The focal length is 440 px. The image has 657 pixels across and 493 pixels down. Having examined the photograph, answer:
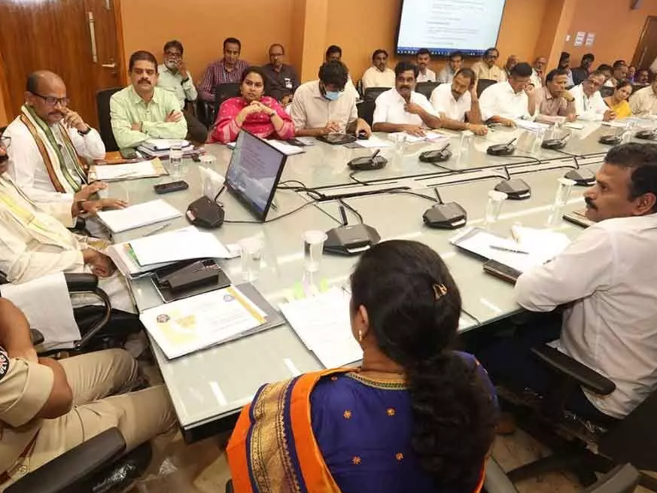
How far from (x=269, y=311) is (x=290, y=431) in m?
0.53

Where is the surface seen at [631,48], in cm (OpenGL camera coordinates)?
(605, 402, -982)

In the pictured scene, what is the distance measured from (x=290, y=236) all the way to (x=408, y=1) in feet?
18.6

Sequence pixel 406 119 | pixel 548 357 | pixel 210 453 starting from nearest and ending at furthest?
pixel 548 357 → pixel 210 453 → pixel 406 119

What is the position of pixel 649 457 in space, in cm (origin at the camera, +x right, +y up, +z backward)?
(90, -60, -141)

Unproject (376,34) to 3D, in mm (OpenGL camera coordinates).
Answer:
(642, 2967, -6309)

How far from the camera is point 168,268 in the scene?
4.49 feet

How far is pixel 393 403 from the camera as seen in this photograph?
0.74m

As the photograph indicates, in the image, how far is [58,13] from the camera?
386cm

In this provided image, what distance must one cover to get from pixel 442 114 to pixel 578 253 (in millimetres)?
2936

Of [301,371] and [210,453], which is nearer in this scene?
[301,371]

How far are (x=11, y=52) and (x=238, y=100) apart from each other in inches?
98.7

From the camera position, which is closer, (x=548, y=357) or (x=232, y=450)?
(x=232, y=450)

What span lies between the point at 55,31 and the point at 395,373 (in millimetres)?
4728

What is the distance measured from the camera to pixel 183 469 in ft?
5.21

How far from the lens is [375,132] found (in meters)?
3.57

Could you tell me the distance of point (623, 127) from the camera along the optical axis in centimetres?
413

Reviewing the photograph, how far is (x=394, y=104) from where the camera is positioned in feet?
12.5

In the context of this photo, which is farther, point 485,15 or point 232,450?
point 485,15

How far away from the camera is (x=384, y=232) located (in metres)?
1.84

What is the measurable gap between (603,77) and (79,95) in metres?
5.89

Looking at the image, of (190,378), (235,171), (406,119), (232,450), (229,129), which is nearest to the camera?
(232,450)

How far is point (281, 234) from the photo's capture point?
1728 mm
